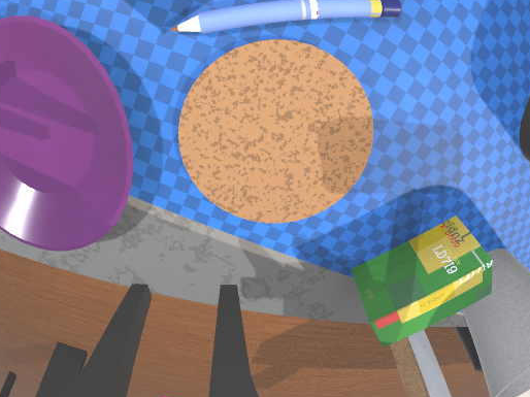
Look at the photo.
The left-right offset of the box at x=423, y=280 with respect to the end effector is 127 mm right.
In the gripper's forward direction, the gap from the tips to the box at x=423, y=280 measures 46 mm.
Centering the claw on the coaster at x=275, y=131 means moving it 35 mm right and 30 mm up.
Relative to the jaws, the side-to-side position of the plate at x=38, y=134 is 102 mm left.
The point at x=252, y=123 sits 88 mm from the gripper's fingertips.
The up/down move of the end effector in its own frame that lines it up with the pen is 88 mm up.
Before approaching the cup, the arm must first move 200 mm right and 67 mm down.
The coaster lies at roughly 154 mm from the camera.
